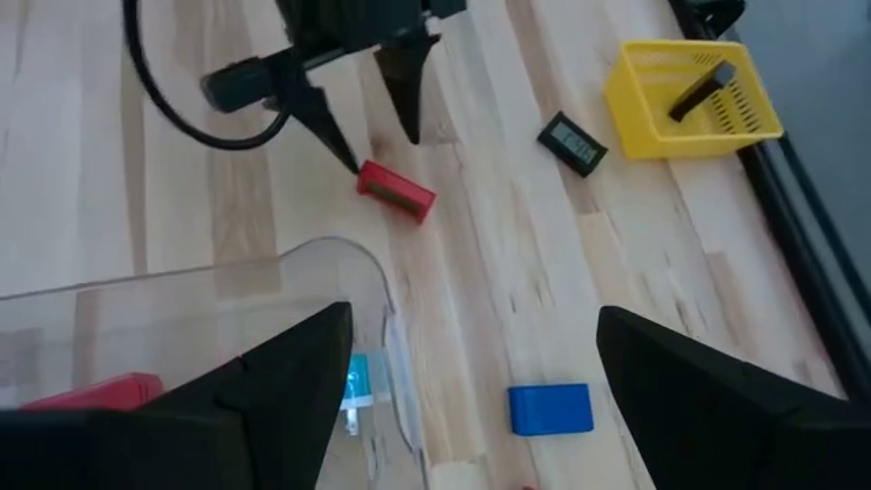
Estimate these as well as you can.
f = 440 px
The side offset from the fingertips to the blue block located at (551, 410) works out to 0.078 m to the right.
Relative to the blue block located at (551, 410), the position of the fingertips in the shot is higher.
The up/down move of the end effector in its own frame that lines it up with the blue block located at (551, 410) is 0.177 m down.
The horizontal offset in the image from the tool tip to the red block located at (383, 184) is 0.052 m to the left.
